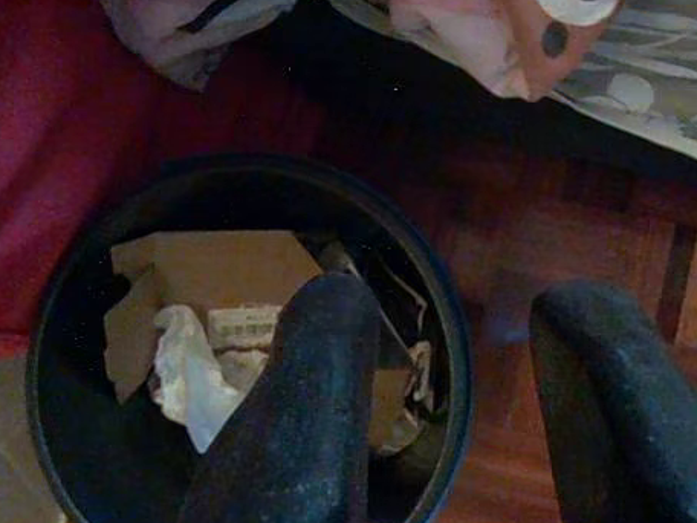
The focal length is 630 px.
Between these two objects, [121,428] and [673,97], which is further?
[121,428]

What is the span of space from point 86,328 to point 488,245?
0.426m

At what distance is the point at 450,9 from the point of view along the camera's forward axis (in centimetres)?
28.1

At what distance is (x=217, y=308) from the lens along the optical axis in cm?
54.1

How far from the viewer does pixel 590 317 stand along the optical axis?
82mm

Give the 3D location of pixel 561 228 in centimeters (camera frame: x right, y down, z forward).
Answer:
(24.0, -3.7, 68.5)

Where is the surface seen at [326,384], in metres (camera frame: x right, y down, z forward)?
(-0.003, 0.013, 0.068)

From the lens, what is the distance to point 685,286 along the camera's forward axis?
0.653 m

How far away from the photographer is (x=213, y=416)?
525 millimetres

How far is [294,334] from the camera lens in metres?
0.079

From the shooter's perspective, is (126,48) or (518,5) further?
(126,48)

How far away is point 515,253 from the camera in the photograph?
0.695 metres

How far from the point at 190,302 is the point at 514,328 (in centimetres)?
36.0

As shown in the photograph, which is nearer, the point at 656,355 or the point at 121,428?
the point at 656,355

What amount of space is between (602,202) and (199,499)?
69.0cm

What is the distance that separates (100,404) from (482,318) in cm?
40.3

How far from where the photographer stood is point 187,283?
0.515 m
